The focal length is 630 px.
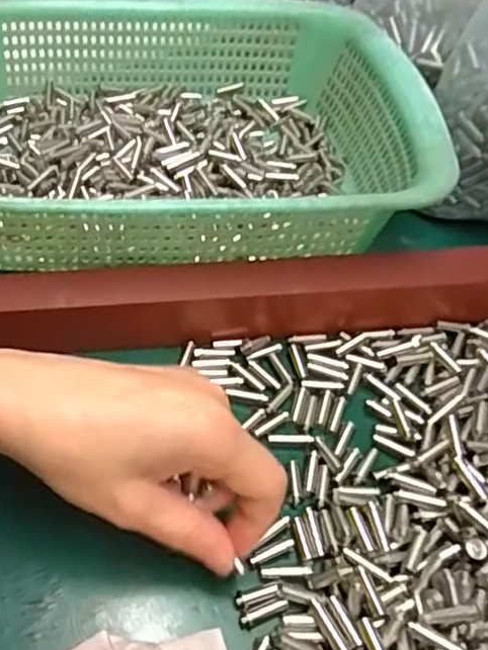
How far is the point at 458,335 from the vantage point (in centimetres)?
37.0

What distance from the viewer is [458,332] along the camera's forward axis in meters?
0.370

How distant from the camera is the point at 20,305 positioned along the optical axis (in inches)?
11.68

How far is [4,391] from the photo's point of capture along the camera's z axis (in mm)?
214

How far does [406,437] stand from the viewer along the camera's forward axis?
0.321 m

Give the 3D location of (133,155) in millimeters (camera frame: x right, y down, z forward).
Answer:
(-69, -102, 375)

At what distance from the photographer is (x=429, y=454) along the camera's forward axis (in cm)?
31.0

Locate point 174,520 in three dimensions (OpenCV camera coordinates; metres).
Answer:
(-0.028, 0.073, 0.235)

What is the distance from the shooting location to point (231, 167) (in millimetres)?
395

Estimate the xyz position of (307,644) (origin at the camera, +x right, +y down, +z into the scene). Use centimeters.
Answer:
(2.2, 12.5, 25.4)

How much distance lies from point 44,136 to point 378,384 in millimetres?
263

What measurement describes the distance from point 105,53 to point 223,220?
20.6cm

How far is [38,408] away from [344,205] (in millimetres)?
179

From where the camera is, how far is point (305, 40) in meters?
0.464

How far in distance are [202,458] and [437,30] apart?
1.130 feet

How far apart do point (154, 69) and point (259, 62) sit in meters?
0.077

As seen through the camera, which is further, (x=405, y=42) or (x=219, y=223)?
(x=405, y=42)

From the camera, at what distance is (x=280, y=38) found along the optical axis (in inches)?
18.22

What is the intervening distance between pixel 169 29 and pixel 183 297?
0.234m

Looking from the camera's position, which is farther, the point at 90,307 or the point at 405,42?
the point at 405,42
